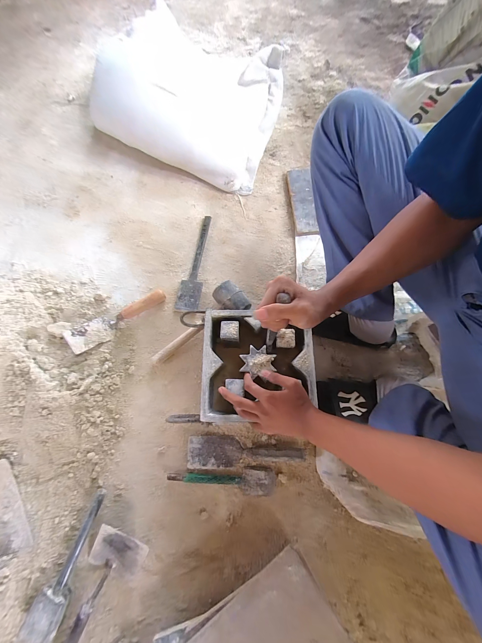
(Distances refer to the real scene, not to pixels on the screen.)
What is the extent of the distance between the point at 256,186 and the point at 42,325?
0.77m

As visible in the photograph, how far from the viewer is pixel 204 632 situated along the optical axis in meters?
0.41

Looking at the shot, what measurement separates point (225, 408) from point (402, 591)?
0.50 metres

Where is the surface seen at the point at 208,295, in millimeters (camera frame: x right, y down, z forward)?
(-95, -75, 662)

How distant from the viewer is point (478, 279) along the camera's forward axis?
34.3cm

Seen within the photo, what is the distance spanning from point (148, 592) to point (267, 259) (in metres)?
0.83

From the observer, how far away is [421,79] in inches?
25.91

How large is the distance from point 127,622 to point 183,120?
4.471 ft

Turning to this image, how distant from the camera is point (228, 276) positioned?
67.3cm

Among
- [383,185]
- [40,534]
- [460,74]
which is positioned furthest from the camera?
[460,74]

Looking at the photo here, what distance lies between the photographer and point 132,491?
0.54 metres

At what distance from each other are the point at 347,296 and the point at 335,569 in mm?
566

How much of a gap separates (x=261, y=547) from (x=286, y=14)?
229.6 cm

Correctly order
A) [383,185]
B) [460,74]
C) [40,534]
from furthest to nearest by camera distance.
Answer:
1. [460,74]
2. [40,534]
3. [383,185]

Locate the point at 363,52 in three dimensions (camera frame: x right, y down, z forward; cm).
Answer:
(55.1, -120.8, 103.3)

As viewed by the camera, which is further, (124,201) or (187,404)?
(124,201)

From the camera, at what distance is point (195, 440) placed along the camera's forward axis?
54.9 centimetres

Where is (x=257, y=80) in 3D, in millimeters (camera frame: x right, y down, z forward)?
(57, -823, 785)

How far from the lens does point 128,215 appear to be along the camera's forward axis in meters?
0.75

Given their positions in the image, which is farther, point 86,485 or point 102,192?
point 102,192

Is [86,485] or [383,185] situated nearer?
[383,185]

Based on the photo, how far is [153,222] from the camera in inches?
29.20

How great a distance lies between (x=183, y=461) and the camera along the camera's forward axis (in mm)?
545
